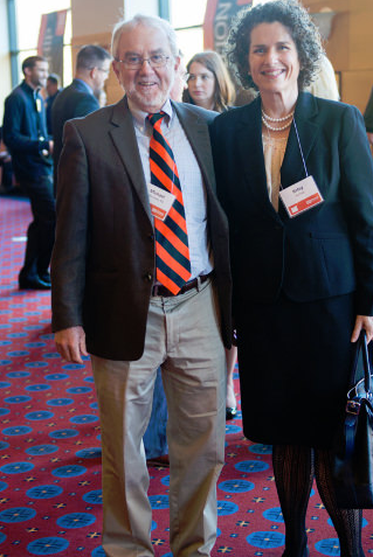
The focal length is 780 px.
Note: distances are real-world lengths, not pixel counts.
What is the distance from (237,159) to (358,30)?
5537 mm

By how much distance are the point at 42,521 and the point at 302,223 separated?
4.66ft

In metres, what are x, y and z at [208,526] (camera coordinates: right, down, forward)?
(0.06, 0.68, 2.18)

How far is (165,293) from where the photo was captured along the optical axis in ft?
6.57

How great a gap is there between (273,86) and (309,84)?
0.16 meters

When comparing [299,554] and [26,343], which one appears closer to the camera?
[299,554]

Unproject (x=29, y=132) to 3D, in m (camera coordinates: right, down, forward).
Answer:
(-1.22, -1.14, 5.99)

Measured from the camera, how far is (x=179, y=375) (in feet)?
6.96

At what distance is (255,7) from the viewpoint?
6.70 feet

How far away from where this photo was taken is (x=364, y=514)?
2650 mm

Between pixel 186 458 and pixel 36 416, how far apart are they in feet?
5.39

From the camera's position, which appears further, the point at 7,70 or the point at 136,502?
the point at 7,70

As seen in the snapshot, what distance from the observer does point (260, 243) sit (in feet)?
6.54

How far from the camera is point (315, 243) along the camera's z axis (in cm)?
195

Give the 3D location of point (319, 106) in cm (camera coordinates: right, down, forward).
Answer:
(35, -45, 199)

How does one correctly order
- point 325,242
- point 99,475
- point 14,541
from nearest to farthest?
1. point 325,242
2. point 14,541
3. point 99,475

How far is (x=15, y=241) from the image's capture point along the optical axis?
8.73 m

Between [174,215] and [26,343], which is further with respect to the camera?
[26,343]

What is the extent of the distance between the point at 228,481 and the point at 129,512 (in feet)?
2.94

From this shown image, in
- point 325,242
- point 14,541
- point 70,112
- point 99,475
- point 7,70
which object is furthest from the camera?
point 7,70

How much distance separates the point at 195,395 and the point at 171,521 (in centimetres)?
40

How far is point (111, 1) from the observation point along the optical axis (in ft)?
34.7

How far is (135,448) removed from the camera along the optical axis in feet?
6.91
